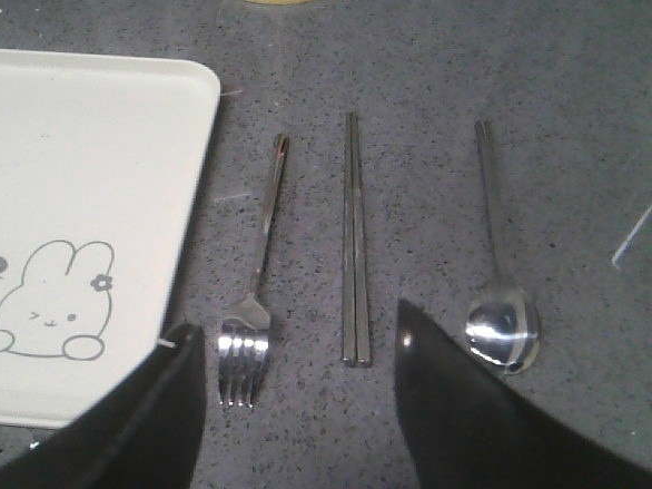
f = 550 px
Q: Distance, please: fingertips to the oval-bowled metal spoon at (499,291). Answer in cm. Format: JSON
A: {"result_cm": 21.0}
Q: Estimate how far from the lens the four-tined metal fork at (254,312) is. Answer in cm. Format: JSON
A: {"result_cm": 28.4}
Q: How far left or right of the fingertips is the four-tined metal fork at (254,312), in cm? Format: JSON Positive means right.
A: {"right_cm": -2.4}
